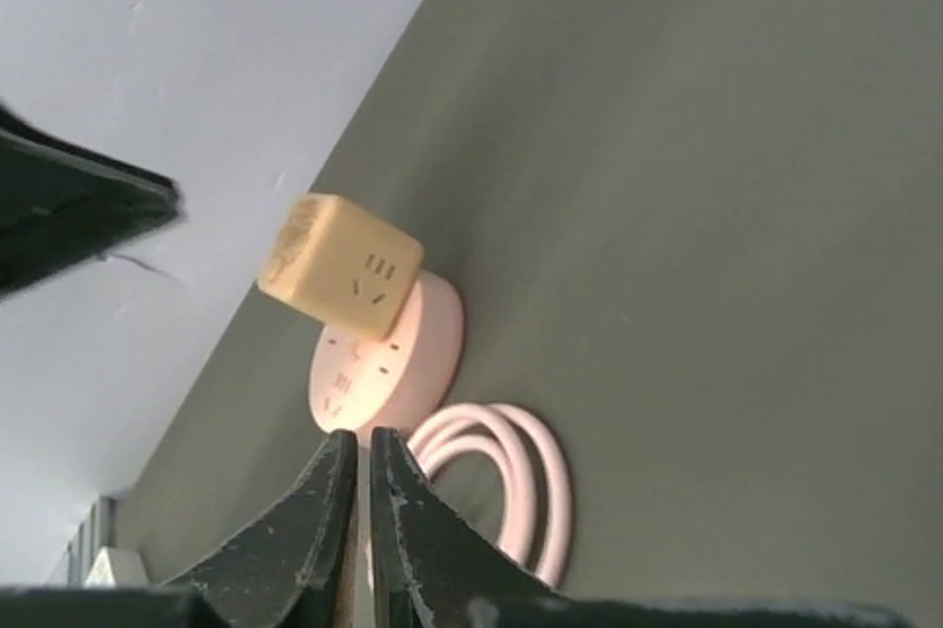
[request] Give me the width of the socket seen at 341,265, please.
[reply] 7.0 centimetres
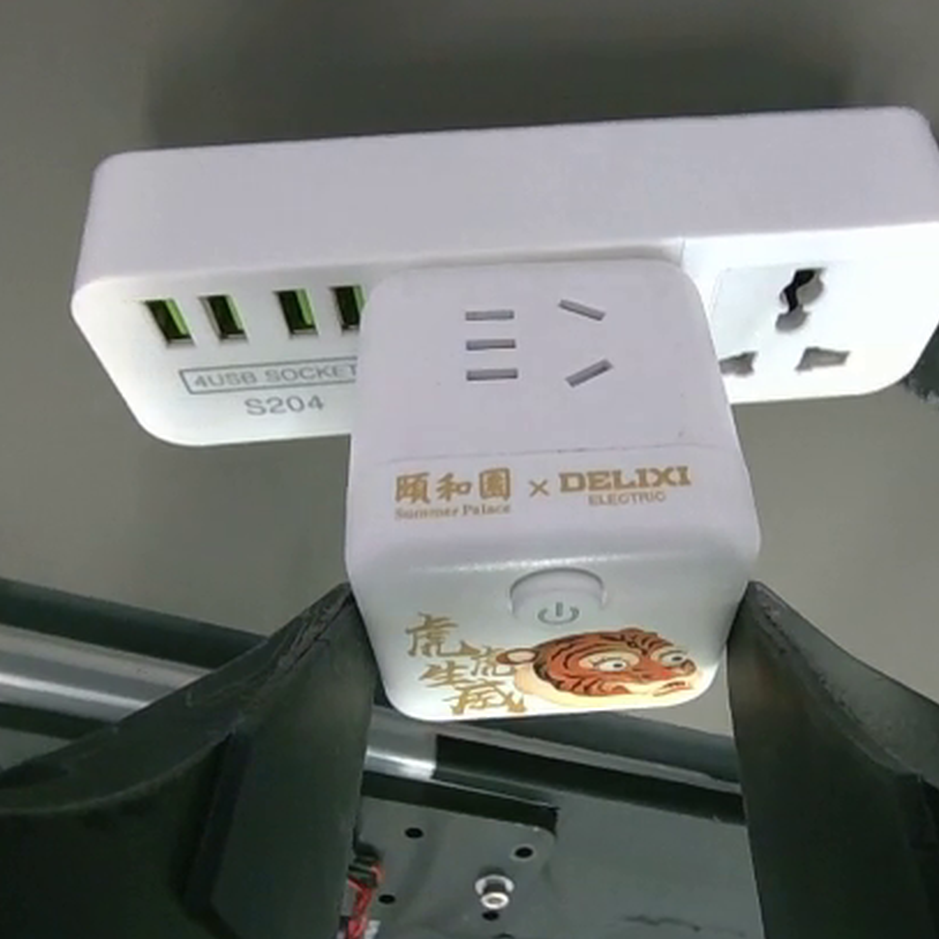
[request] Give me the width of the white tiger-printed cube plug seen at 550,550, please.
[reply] 5.7 centimetres
